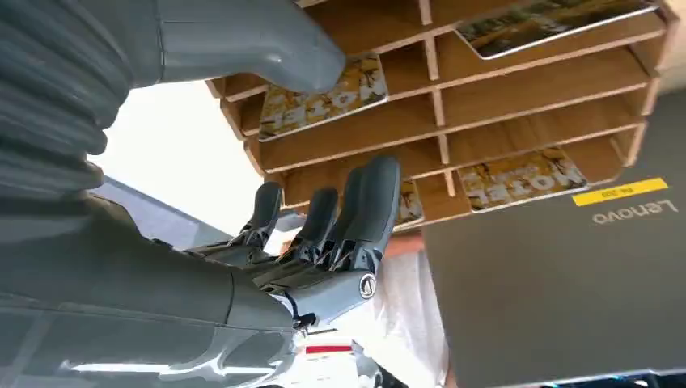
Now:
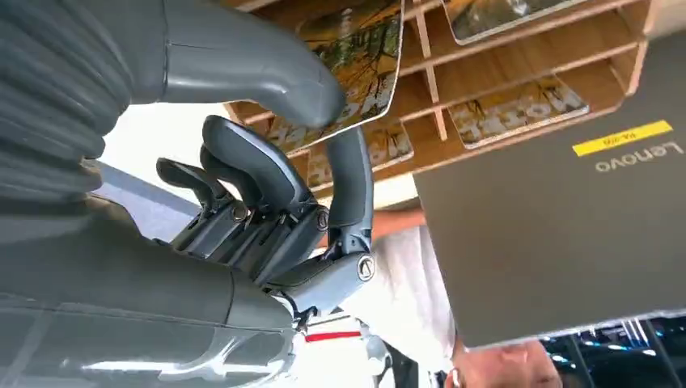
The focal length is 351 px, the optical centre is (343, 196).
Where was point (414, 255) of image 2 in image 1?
[412, 281]
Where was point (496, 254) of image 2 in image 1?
[494, 298]
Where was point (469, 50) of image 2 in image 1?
[481, 123]
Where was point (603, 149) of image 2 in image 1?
[602, 201]
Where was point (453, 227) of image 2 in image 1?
[454, 268]
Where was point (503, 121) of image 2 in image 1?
[509, 189]
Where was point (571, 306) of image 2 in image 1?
[565, 357]
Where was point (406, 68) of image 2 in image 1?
[420, 135]
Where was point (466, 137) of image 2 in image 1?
[474, 202]
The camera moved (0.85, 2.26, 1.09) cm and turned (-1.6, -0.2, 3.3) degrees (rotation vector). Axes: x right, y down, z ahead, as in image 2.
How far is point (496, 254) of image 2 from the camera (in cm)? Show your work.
Same point in image 1: (494, 298)
Lens distortion: small
Corrected for the turn = (494, 298) rotated by (1.6, 0.2, -3.3) degrees = (500, 279)
Shift in y = 279 − 254 = 25 px
Pixels from centre = 279 − 196 = 83 px
Depth = (focal length × move down − pixels from centre × move ahead) ÷ shift = (351 × 2.26 − 83 × 1.09) ÷ 25 = (793.26 − 90.47) ÷ 25 = 702.79 ÷ 25 = 28.1 cm
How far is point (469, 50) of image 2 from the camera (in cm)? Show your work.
Same point in image 1: (481, 123)
Lens distortion: small
Corrected for the turn = (481, 123) rotated by (1.6, 0.2, -3.3) degrees = (479, 105)
Shift in y = 105 − 50 = 55 px
Pixels from centre = 105 − 196 = -91 px
Depth = (focal length × move down − pixels from centre × move ahead) ÷ shift = (351 × 2.26 − (-91) × 1.09) ÷ 55 = (793.26 − (-99.19)) ÷ 55 = 892.45 ÷ 55 = 16.2 cm
